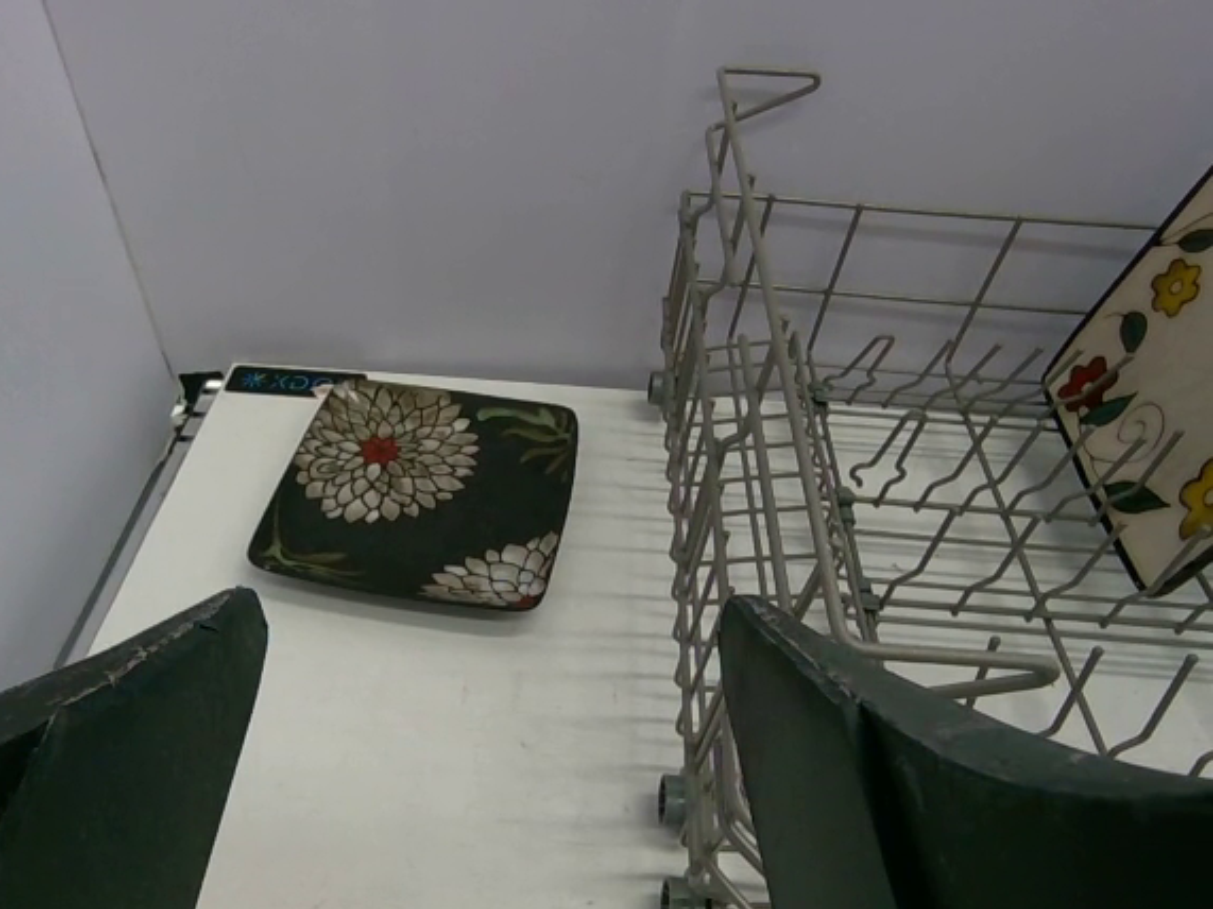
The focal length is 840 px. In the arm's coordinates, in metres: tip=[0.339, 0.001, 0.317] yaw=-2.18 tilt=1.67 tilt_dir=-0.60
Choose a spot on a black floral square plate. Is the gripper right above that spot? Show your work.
Black floral square plate: at (421, 493)
Where the gripper would land: below the picture
Error right in the picture ≈ -0.052 m
Error up in the picture ≈ 0.327 m
Picture right, in the arm's axes = (cos(yaw), sin(yaw)) = (cos(-2.18), sin(-2.18)) = (-0.572, -0.820)
Picture up, in the arm's axes = (-sin(yaw), cos(yaw)) = (0.820, -0.572)
Move = error right × picture right + error up × picture up = -0.052 × (-0.572, -0.820) + 0.327 × (0.820, -0.572) = (0.298, -0.144) m
Goal = tip + move = (0.339, 0.001) + (0.298, -0.144) = (0.637, -0.143) m
Distance to move = √(0.298² + (-0.144)²) = 0.331 m
Lined up (within 0.02 m)? 0.331 ≥ 0.02, so no
